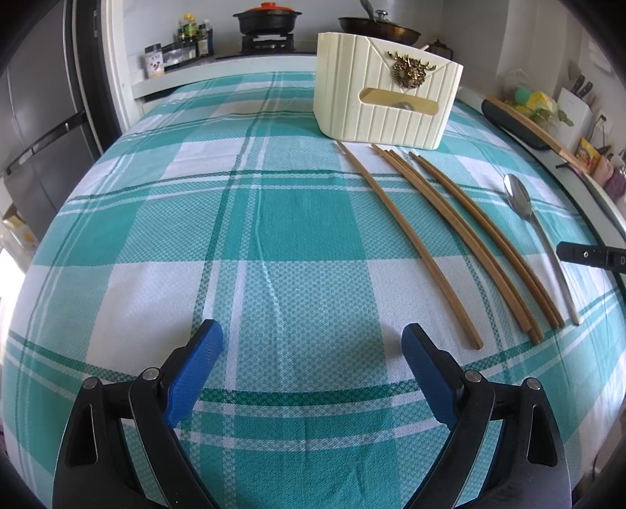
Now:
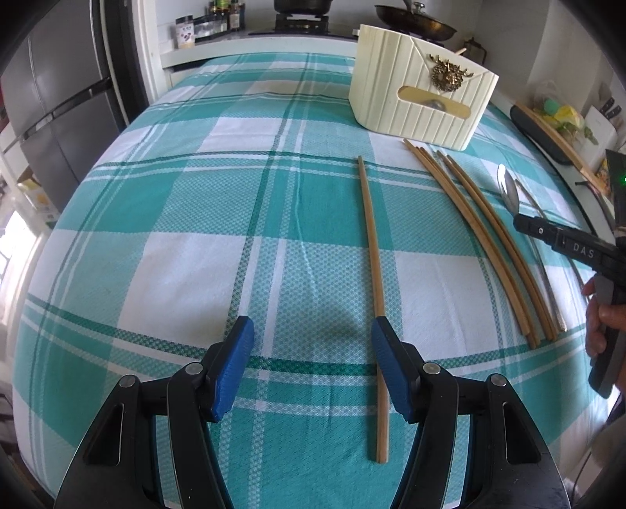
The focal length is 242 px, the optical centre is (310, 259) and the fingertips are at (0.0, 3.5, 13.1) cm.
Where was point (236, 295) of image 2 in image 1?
[196, 324]
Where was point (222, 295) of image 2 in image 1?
[182, 324]
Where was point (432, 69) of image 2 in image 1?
[393, 66]
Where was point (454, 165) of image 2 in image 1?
[428, 164]
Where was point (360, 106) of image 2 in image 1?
[322, 115]
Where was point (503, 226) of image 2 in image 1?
[488, 219]
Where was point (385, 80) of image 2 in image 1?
[345, 84]
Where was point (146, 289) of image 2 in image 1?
[110, 322]
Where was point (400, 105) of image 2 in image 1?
[364, 109]
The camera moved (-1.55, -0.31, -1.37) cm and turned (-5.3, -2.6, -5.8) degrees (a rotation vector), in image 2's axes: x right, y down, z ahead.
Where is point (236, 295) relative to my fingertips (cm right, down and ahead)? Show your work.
In image 1: (196, 324)
Lens distortion: too large to triangulate
Estimated depth ≈ 13.3 cm
Right of the camera ≈ -4.3 cm
Down from the camera ≈ 2.0 cm
From the fingertips = (right, down, depth) - fingertips = (-4.3, 2.0, 13.3) - (0.0, 3.5, 13.1) = (-4.3, -1.5, 0.2) cm
Between the fingers? maybe
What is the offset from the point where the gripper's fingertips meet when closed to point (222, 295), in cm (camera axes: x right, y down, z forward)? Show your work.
In image 1: (182, 324)
Lens distortion: too large to triangulate
Estimated depth ≈ 13.2 cm
Right of the camera ≈ -5.1 cm
Down from the camera ≈ 2.1 cm
From the fingertips = (right, down, depth) - fingertips = (-5.1, 2.1, 13.2) - (0.0, 3.5, 13.1) = (-5.1, -1.4, 0.1) cm
Between the fingers? no
